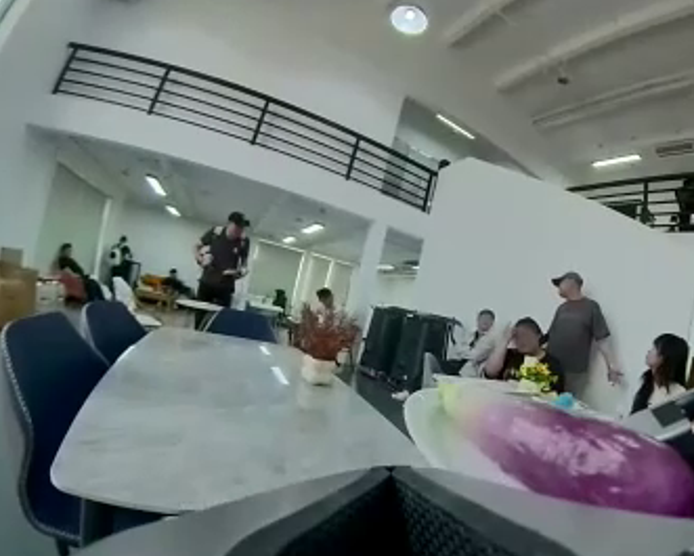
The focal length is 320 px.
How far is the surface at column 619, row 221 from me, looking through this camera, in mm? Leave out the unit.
2371
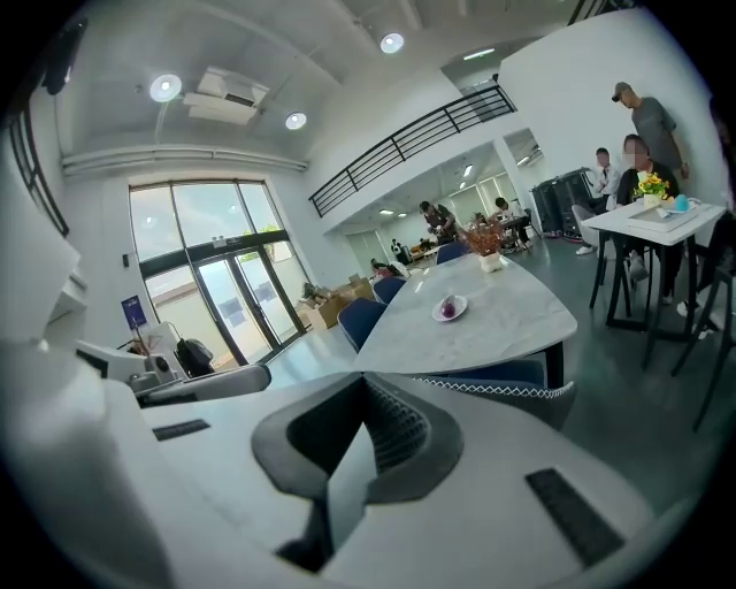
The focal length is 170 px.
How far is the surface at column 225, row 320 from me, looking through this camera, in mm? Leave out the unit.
2822
